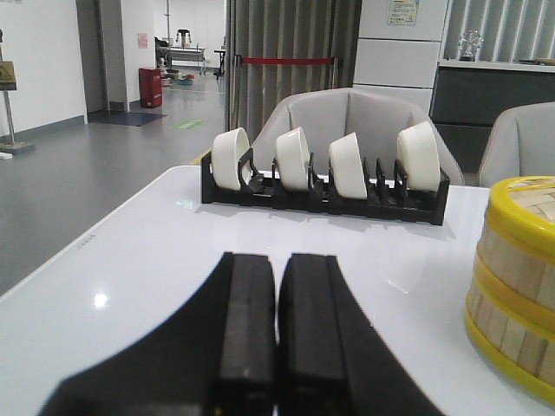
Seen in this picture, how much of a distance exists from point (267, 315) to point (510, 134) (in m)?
1.08

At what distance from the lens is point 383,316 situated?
0.45 meters

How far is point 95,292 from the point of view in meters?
0.46

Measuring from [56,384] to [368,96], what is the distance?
0.90 m

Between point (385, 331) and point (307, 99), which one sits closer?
point (385, 331)

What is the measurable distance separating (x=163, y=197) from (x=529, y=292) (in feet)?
1.88

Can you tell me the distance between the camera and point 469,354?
0.40 m

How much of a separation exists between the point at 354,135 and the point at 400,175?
0.360ft

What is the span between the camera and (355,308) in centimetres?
9.4

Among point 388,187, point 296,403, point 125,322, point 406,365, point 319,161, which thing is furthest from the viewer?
point 319,161

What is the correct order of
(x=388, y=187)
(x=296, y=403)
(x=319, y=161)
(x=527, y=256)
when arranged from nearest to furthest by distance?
(x=296, y=403)
(x=527, y=256)
(x=388, y=187)
(x=319, y=161)

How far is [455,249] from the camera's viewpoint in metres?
0.61

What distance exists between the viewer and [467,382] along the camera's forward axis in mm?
363

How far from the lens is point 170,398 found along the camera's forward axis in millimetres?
63

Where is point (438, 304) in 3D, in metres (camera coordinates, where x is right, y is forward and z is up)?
(0.177, 0.473, -0.128)

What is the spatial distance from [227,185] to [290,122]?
1.190ft

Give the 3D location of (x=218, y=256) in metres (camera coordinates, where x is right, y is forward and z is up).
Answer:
(-0.078, 0.551, -0.087)

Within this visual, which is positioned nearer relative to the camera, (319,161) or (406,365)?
(406,365)

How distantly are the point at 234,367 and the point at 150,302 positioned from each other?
1.339ft

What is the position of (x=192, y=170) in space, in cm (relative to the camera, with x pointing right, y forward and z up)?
(-18.1, 90.3, 3.9)

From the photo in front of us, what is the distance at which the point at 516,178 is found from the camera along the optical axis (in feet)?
1.47

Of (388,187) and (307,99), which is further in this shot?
(307,99)

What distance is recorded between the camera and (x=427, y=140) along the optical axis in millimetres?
659
